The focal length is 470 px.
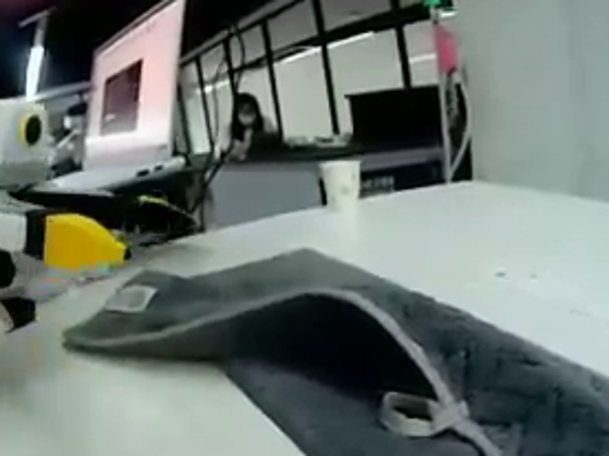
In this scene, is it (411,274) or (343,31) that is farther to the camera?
(343,31)

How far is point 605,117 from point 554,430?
8.585ft

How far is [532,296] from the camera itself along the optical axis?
1.265 ft

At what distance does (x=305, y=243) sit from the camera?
2.088ft

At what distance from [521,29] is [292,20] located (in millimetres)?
3054

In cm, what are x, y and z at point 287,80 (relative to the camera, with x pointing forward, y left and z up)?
(518.5, 14.0, 170.4)

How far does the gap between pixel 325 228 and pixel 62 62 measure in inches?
226.43

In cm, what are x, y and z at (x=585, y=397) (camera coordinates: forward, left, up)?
(16.8, -12.6, -6.4)

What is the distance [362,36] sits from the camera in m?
4.160

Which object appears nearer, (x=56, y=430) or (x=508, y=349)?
(x=508, y=349)

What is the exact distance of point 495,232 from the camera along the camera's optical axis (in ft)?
2.028

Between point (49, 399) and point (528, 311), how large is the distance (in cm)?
37.6

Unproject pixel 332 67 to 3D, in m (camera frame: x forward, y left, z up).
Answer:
(4.584, -0.319, 1.653)

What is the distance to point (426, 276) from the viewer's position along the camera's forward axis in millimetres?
455

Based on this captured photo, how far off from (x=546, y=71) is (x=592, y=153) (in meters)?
0.509

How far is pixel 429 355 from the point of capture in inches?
8.44

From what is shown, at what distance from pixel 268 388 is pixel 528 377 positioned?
5.71 inches

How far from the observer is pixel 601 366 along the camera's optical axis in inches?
10.18

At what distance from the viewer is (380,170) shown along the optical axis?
2.718 m

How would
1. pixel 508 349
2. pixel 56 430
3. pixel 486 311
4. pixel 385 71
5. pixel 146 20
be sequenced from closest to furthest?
pixel 508 349, pixel 56 430, pixel 486 311, pixel 146 20, pixel 385 71

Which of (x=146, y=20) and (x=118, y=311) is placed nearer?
(x=118, y=311)

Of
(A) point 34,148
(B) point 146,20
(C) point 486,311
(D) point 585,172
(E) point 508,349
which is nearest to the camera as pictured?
(E) point 508,349

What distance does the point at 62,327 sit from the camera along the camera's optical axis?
41.4cm
